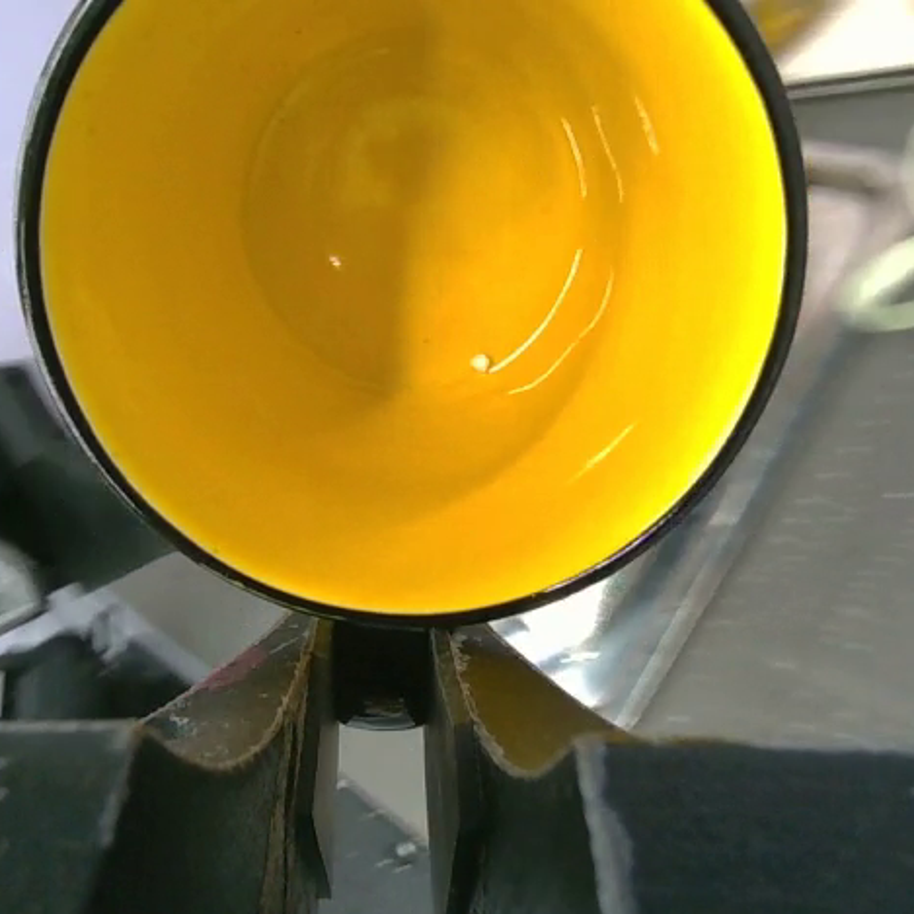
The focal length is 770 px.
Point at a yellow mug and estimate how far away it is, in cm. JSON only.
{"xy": [414, 291], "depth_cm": 13.8}
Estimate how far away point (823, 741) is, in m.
0.34
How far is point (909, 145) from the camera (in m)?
0.38
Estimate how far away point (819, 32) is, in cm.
42.2
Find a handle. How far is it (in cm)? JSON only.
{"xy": [911, 258], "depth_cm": 29.8}
